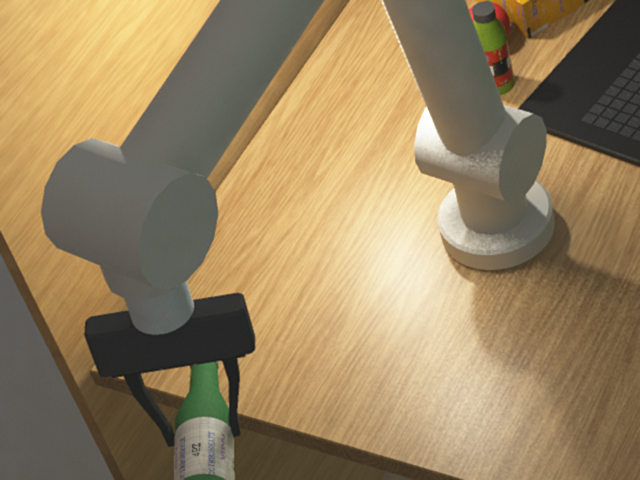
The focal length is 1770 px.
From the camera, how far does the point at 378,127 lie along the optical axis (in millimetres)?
2387

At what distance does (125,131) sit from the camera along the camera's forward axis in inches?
86.37

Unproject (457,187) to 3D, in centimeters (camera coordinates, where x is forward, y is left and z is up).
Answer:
(212.7, -16.5, 6.3)

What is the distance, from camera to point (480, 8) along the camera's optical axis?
2.302m

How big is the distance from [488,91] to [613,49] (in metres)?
0.438

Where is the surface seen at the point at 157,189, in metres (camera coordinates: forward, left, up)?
(1.539, 0.141, 0.044)

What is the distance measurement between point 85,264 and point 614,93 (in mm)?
721

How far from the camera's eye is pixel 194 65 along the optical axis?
5.303 ft

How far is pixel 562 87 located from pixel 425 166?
1.080 ft

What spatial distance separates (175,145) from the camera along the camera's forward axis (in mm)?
1585

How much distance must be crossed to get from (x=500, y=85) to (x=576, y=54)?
0.374 ft

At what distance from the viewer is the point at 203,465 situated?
1740mm

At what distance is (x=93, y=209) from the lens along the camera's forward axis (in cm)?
155.8

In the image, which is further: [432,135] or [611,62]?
[611,62]

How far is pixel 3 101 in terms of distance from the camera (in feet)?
6.475

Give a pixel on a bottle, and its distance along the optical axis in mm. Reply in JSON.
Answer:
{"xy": [203, 430], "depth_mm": 1774}

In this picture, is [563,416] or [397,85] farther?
[397,85]

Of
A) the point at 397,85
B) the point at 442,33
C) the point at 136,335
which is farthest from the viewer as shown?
the point at 397,85
